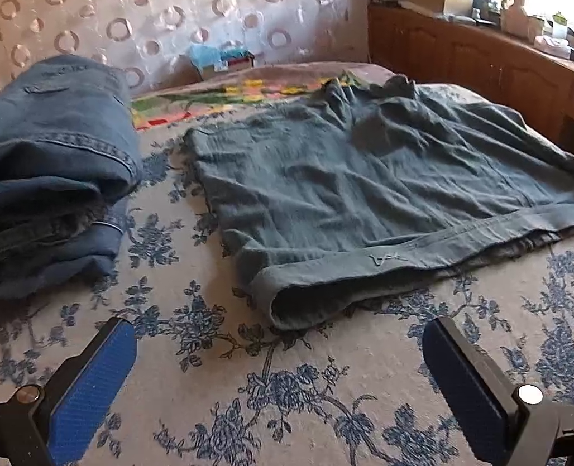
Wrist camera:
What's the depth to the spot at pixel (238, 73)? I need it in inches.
53.1 in
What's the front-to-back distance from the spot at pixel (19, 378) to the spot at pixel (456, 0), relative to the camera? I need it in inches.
48.1 in
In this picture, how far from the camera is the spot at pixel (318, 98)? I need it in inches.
16.1 in
